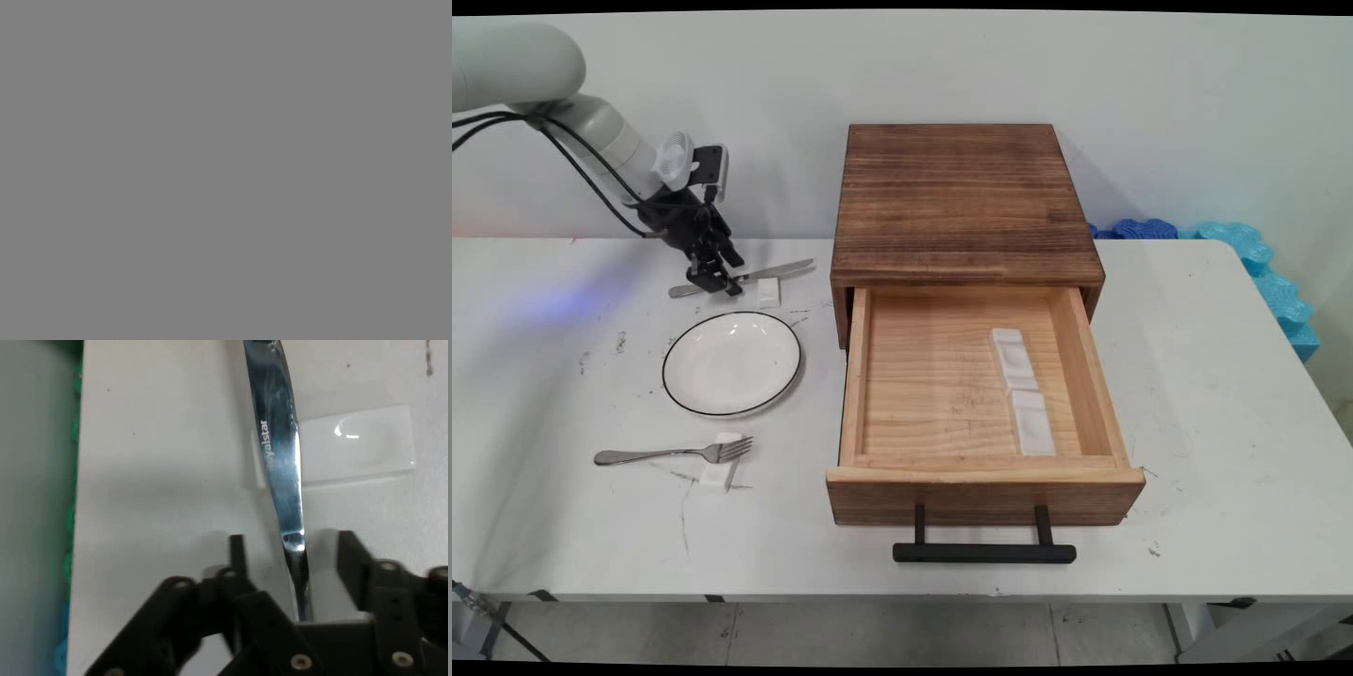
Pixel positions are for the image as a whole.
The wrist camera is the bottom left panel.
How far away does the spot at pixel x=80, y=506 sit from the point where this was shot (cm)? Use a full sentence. The distance between the lens and the spot at pixel x=80, y=506 is 24.4 centimeters.
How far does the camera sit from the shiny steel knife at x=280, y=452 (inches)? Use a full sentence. Measured from the camera, the shiny steel knife at x=280, y=452 is 8.0 inches away.
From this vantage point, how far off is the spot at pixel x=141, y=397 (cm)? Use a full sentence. The range from the camera to the spot at pixel x=141, y=397 is 23.6 centimeters.
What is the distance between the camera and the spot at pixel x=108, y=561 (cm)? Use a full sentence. The z-distance from the camera to the spot at pixel x=108, y=561 is 23.8 centimeters.
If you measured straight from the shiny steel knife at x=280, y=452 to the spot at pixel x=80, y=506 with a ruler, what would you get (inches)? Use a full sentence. The 3D distance between the shiny steel knife at x=280, y=452 and the spot at pixel x=80, y=506 comes to 4.7 inches.
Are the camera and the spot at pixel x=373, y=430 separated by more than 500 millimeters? no
